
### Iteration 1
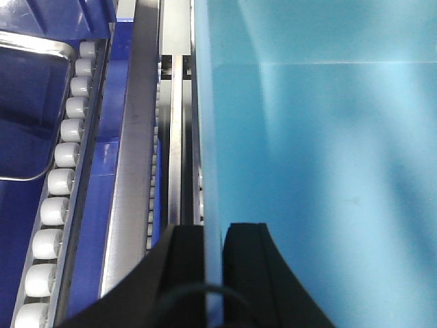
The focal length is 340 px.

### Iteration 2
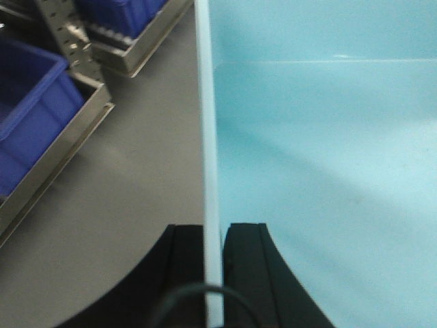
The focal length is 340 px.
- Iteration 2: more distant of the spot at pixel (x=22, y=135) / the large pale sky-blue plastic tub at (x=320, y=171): The spot at pixel (x=22, y=135)
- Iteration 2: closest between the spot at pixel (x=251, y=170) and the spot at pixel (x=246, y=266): The spot at pixel (x=246, y=266)
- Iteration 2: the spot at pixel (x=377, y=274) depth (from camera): 0.171 m
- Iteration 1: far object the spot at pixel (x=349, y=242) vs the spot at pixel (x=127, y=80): The spot at pixel (x=127, y=80)
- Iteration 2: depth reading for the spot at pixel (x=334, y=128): 0.200 m
